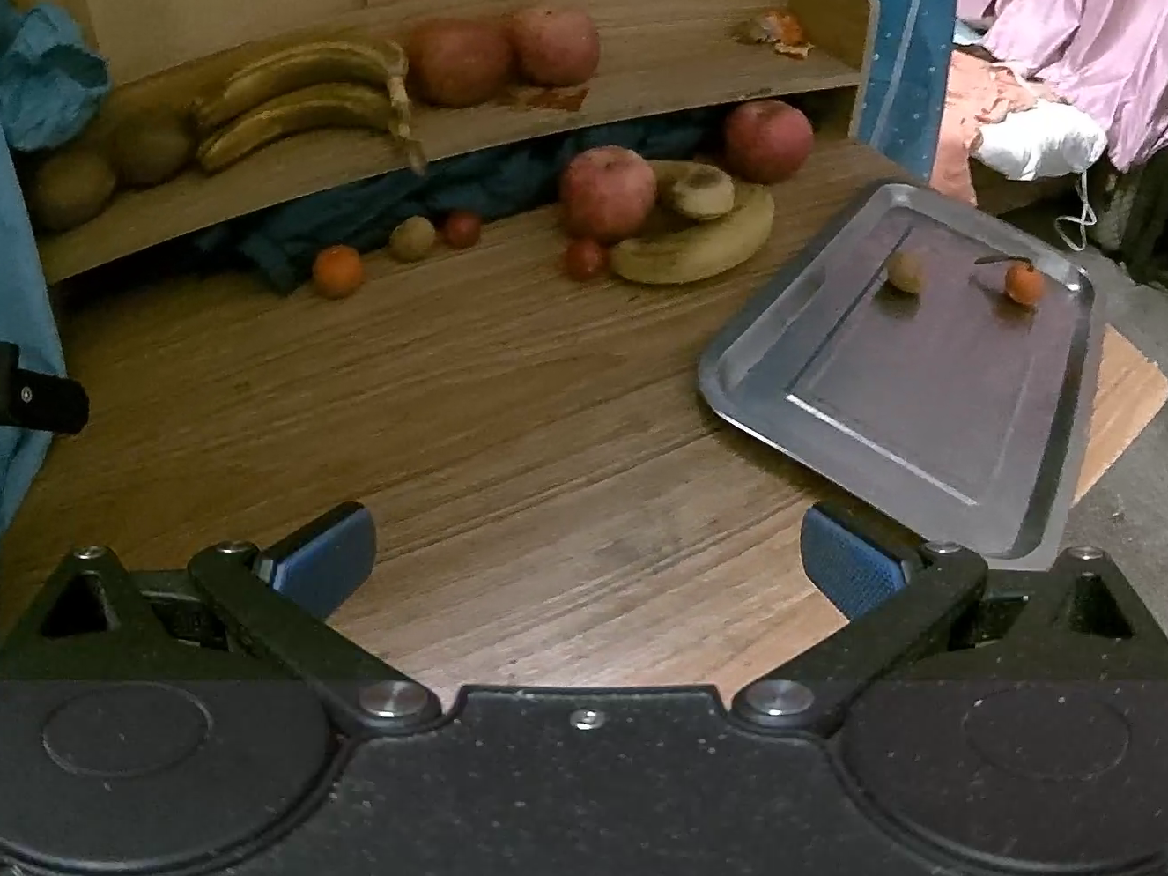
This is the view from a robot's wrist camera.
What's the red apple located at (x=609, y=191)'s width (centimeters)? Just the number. 5.9
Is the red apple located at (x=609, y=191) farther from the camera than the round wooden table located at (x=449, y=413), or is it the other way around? red apple
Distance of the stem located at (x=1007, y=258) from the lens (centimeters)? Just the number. 40.7
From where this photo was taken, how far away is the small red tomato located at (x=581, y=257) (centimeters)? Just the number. 38.7
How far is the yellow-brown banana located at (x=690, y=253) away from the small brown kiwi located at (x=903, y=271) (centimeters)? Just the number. 13.9
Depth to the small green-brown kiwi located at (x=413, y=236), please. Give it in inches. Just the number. 15.8
